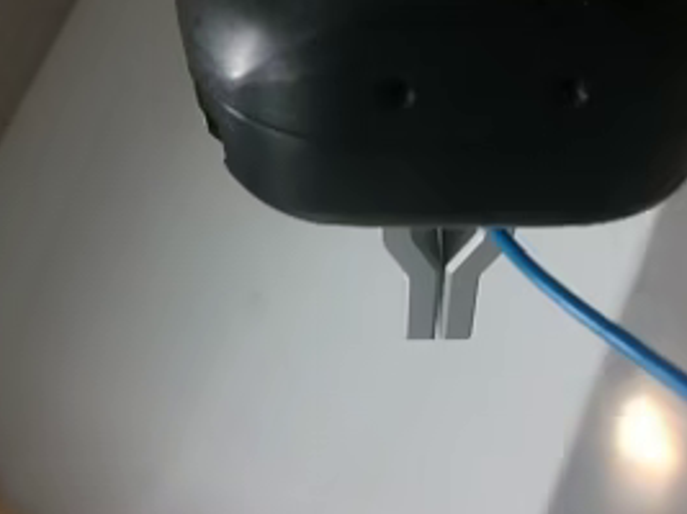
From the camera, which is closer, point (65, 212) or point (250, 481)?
point (250, 481)

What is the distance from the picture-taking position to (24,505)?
1475 mm

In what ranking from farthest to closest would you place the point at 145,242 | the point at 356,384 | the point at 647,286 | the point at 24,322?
1. the point at 24,322
2. the point at 145,242
3. the point at 356,384
4. the point at 647,286

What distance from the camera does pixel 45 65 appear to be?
2276mm

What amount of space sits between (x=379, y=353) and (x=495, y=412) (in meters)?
0.218

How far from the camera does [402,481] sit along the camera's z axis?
1.071 metres

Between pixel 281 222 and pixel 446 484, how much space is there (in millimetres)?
600

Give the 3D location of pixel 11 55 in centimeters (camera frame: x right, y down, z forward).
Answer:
(-90.7, -55.1, 222.5)

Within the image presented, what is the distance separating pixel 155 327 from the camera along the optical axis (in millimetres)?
1510

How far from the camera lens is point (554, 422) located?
992 millimetres

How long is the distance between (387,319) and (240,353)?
0.966 ft

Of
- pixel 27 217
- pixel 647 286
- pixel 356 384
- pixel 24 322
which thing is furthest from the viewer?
pixel 27 217

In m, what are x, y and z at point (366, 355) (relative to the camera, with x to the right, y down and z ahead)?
(0.036, 0.153, 1.196)

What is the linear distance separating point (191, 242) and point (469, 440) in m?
0.750

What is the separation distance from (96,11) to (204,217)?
0.983 m

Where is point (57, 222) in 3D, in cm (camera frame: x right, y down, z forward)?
(-67.1, -8.0, 188.3)

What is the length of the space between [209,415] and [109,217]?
0.638 meters

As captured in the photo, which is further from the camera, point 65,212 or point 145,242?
point 65,212

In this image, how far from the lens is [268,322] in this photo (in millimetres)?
1342

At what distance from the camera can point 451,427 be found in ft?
3.498

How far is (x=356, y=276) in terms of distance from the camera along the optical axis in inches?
50.28

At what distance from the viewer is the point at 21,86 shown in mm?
2262

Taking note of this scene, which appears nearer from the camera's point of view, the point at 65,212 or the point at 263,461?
the point at 263,461
